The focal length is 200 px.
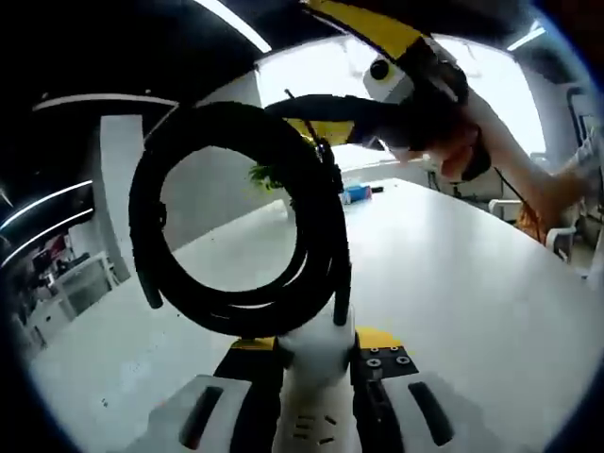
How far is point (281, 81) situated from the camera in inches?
70.83

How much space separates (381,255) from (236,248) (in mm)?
401

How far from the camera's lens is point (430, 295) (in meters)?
0.19

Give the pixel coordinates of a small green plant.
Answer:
(267, 175)

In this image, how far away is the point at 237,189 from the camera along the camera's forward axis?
218.3 cm

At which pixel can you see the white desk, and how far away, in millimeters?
(453, 283), 194 millimeters

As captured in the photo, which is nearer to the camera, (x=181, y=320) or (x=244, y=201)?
(x=181, y=320)

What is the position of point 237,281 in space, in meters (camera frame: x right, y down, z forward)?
(-0.131, 0.079, 0.335)

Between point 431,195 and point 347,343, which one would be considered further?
point 431,195

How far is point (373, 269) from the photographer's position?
28.2 cm

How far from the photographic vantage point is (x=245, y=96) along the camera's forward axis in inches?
73.10

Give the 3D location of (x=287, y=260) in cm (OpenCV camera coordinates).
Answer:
(-4.5, 4.3, 38.6)

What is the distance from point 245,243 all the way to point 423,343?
52.8 cm

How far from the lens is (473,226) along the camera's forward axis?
32.1 cm

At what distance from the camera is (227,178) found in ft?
7.06

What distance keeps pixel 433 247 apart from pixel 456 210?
0.25 meters

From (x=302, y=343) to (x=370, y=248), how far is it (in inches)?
11.61

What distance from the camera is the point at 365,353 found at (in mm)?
75

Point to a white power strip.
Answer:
(315, 396)
